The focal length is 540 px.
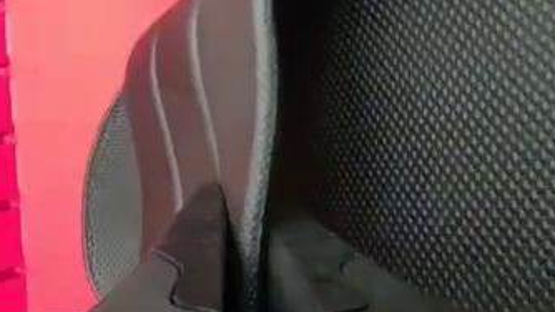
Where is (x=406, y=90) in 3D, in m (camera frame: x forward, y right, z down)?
(0.124, 0.028, -0.015)

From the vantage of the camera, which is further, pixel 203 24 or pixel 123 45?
pixel 123 45

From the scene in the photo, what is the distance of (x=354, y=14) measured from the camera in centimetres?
12.9

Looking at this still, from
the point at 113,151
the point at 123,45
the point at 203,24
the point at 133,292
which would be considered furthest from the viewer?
the point at 123,45

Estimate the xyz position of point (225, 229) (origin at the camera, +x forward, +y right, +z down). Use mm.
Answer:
(84, -8, 11)

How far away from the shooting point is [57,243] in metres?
0.237

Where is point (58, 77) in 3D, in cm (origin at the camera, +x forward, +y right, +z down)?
(22.7, -9.8, -3.5)

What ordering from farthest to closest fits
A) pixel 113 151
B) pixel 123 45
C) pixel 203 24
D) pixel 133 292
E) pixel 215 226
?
pixel 123 45, pixel 113 151, pixel 203 24, pixel 215 226, pixel 133 292

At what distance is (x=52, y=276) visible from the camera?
0.789 feet

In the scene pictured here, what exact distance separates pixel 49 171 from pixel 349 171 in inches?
6.44

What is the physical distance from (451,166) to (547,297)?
0.097ft

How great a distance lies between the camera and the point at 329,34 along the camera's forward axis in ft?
0.426

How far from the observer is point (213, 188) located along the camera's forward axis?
0.328ft

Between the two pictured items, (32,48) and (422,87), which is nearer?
(422,87)

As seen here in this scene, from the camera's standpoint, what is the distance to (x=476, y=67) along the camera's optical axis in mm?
120

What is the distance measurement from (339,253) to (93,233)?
0.129m

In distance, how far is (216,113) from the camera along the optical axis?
10.6 centimetres

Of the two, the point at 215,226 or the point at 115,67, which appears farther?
the point at 115,67

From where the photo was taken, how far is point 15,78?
0.239 metres

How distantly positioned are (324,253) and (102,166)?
125 mm

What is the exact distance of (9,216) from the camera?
241 mm

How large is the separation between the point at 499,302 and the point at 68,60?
0.607 ft

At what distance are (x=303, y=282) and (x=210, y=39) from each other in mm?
58
